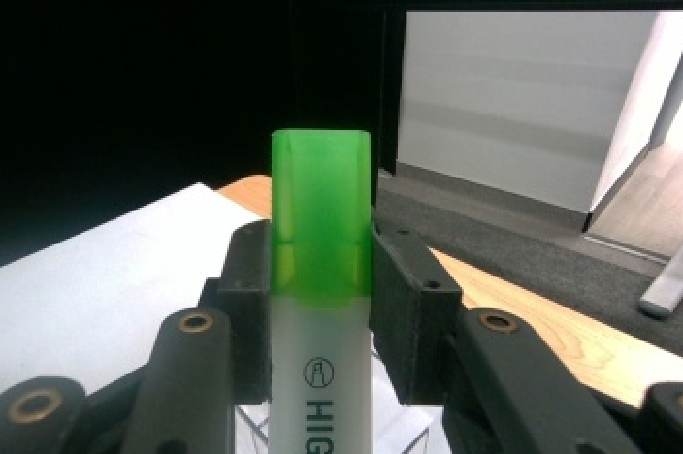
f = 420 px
[INFO] max dimension of the bright green cap at (321, 210): 3.9 centimetres
[INFO] depth to the bright green cap at (321, 210): 9.3 centimetres
[INFO] the bright green cap at (321, 210) width: 2.2 centimetres
